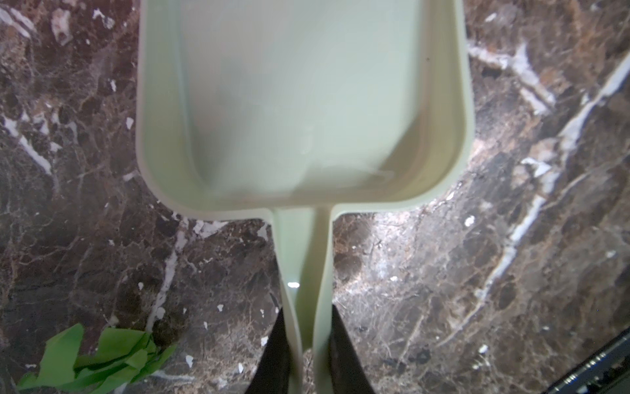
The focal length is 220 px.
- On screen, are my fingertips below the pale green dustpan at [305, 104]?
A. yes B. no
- A
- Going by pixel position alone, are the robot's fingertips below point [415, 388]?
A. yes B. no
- B
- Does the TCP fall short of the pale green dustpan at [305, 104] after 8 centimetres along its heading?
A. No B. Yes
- A
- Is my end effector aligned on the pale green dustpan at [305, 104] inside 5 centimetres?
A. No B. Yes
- A
